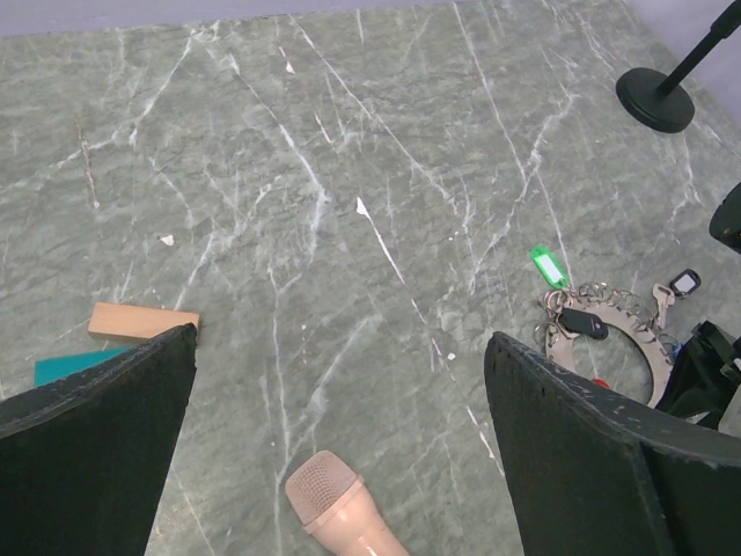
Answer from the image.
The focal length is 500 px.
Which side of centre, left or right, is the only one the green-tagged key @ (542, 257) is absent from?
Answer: left
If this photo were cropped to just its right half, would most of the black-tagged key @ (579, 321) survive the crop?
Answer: yes
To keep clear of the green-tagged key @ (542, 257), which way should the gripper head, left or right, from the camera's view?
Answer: left
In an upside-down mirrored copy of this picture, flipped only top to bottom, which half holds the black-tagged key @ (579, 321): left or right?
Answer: right
